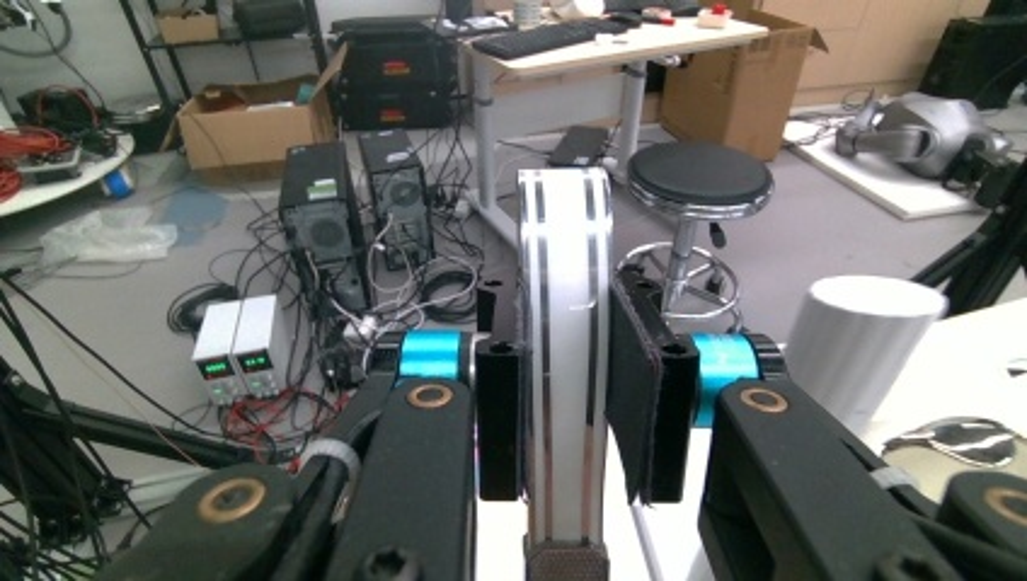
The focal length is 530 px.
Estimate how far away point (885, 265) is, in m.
1.649
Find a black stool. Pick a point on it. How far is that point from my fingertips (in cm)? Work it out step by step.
Where the fingertips would meet: at (558, 325), depth ≈ 11.4 cm
Black stool: at (701, 180), depth ≈ 113.3 cm
Ahead = object depth − fingertip depth = 113.3 − 11.4 = 101.9 cm
Right of the fingertips ≈ 39.4 cm
Down from the fingertips ≈ -24.6 cm
Total distance = √(ahead² + right² + down²) = √(101.9² + 39.4² + (-24.6)²) = 112.0 cm
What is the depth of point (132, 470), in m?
1.115
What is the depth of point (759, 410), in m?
0.067
